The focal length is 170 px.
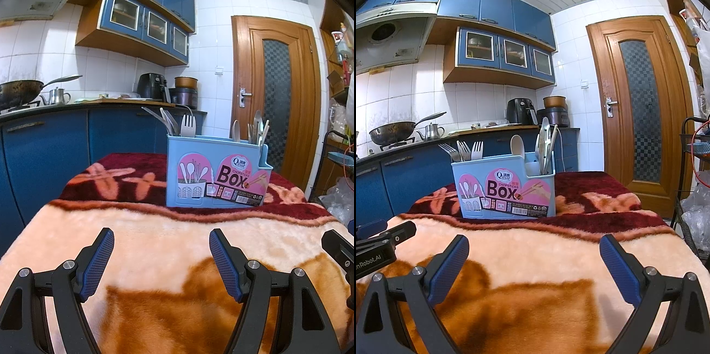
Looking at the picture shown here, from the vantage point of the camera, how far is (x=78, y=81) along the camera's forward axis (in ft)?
2.981

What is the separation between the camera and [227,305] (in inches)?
4.30

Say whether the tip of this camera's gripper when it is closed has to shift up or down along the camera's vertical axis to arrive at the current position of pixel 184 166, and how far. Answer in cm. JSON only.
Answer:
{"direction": "up", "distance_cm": 5.7}

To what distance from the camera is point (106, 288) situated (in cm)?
11.6

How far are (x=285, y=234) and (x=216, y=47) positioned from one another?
5.864 feet

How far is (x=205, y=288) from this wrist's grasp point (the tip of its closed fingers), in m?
0.071

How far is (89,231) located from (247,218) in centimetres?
22.8

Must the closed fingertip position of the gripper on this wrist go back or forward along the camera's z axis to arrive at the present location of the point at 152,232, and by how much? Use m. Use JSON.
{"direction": "forward", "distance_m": 0.069}

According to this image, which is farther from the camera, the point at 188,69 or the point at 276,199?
the point at 188,69

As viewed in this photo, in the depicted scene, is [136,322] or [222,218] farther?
[222,218]

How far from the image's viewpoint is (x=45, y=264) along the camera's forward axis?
0.391ft

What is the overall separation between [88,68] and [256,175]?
1.311 meters

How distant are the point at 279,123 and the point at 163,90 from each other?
1030mm

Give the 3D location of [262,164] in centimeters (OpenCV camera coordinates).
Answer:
(16.9, -2.7, 30.2)

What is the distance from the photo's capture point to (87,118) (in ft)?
2.023

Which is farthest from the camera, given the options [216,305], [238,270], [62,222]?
[62,222]

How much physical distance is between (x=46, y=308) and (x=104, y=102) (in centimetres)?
73.8

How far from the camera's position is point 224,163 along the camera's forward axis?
0.247m

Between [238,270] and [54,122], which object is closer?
[238,270]

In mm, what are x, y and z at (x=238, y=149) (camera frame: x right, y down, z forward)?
(94, -43, 241)

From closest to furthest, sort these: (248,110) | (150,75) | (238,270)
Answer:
(238,270), (150,75), (248,110)

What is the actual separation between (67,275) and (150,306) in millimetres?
84

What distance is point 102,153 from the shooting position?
28.88 inches

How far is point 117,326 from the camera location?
83mm

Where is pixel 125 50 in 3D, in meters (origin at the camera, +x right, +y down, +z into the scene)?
(-0.394, -1.067, 1.063)

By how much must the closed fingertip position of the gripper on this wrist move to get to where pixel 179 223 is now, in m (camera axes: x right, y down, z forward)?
(0.014, 0.020, 0.089)

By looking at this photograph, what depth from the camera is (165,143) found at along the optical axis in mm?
1164
